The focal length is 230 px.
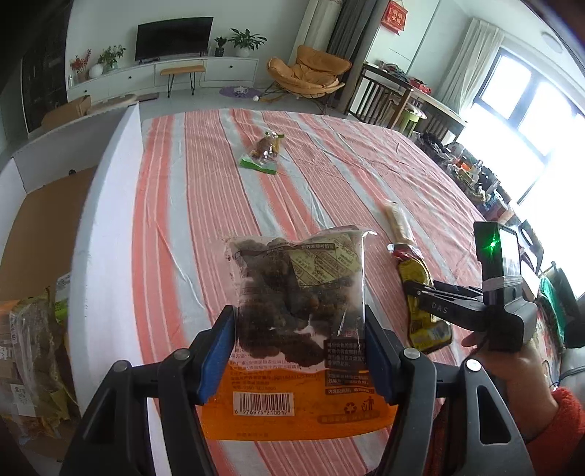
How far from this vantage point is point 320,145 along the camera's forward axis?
1.523ft

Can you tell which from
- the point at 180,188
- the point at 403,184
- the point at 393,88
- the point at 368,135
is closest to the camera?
the point at 180,188

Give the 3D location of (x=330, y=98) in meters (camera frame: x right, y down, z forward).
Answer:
(0.410, -1.784, 2.174)

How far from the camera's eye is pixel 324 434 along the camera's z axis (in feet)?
0.276

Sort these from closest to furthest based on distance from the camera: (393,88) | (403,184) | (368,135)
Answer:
1. (403,184)
2. (368,135)
3. (393,88)

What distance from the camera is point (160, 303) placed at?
0.635 feet

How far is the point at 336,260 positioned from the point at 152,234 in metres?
0.232

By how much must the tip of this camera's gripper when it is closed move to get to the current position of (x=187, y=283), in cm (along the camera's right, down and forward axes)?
(-11.3, -0.1, 8.4)

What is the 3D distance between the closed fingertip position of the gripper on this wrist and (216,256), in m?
0.146

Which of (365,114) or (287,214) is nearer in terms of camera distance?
(287,214)

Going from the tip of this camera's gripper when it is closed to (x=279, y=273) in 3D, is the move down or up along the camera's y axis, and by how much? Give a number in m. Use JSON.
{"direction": "up", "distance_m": 0.023}

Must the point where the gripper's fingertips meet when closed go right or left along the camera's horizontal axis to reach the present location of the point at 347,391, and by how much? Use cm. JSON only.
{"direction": "right", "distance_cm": 2.5}

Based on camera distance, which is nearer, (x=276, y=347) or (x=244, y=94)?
(x=276, y=347)

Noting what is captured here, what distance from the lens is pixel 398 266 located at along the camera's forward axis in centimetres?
30.3

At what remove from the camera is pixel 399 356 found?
7.2cm

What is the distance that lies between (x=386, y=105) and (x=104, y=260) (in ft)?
8.088

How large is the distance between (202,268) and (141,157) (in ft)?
0.867

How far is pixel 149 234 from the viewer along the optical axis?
0.765ft

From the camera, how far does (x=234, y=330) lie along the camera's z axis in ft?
0.342

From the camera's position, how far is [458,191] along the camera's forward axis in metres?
0.594

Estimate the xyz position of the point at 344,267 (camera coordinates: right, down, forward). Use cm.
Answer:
(2.4, 0.8, 11.0)

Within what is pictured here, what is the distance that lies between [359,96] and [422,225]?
2403 mm

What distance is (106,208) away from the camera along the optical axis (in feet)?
0.455

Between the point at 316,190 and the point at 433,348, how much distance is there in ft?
0.960

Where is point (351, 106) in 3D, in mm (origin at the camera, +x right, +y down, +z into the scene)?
(643, -1659, 2128)

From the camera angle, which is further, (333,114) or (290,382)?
(333,114)

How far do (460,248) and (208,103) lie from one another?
224.6 centimetres
